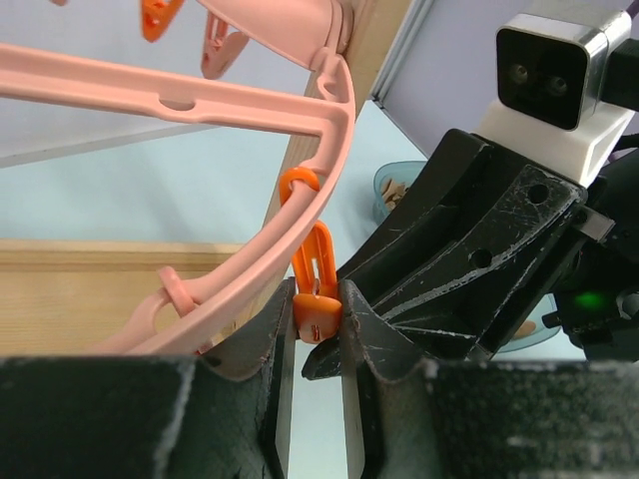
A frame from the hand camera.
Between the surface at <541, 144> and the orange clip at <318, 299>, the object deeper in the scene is the surface at <541, 144>.
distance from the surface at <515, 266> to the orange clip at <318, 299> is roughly 92 mm
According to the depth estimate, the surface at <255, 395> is 62 mm from the camera.
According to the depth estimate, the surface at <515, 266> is 168 mm from the camera.
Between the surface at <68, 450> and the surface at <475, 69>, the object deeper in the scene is the surface at <475, 69>.
